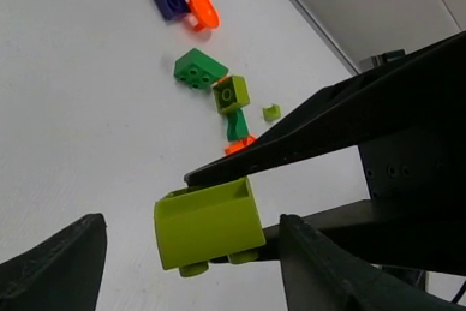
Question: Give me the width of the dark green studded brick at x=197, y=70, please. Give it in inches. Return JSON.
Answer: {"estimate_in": 1.8}

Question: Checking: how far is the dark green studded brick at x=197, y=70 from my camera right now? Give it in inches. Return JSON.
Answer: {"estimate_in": 18.5}

